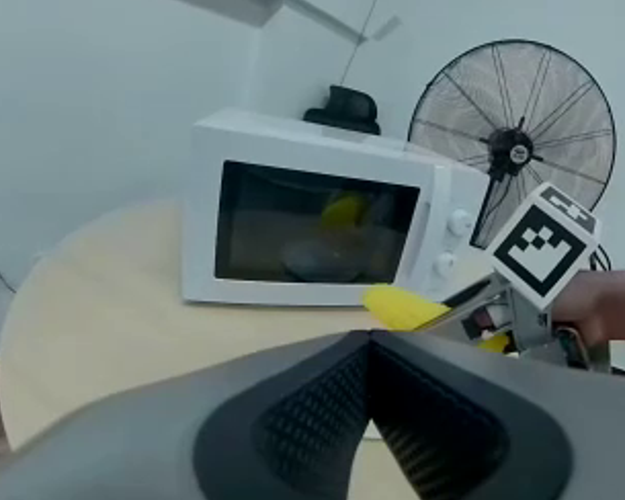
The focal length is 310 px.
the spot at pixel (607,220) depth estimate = 43.9 in
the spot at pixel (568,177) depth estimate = 33.5 in
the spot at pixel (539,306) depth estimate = 7.7 in
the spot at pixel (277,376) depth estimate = 3.5 in
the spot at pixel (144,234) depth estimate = 23.7 in
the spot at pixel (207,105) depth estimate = 47.2 in
